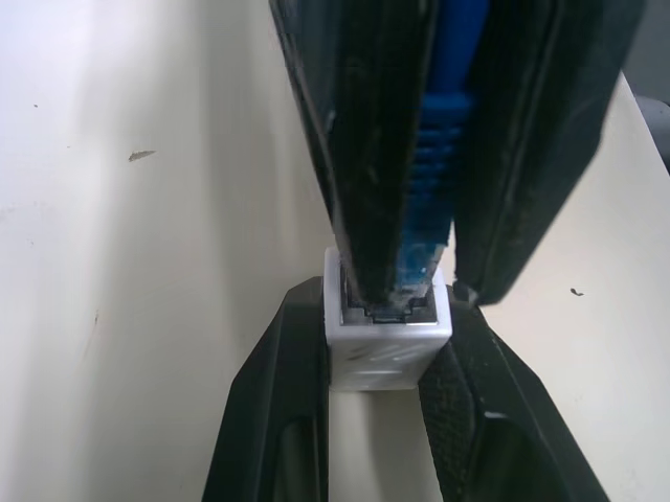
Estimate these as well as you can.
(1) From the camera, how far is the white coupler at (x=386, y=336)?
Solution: 3 in
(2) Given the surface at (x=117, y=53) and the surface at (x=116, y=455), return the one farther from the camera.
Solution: the surface at (x=117, y=53)
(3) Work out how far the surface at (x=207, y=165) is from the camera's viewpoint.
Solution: 4 in
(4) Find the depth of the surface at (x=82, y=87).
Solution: 5 in
